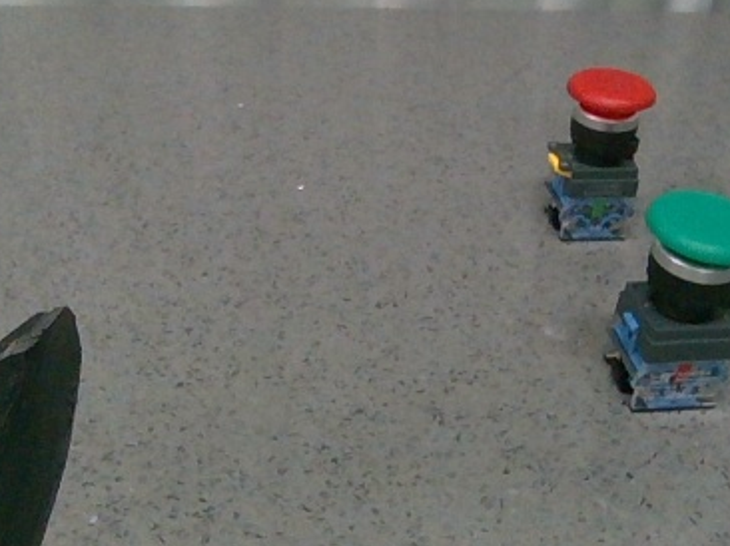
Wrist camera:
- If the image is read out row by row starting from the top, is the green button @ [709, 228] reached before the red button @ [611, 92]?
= no
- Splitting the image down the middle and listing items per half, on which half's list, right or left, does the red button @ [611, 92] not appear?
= left
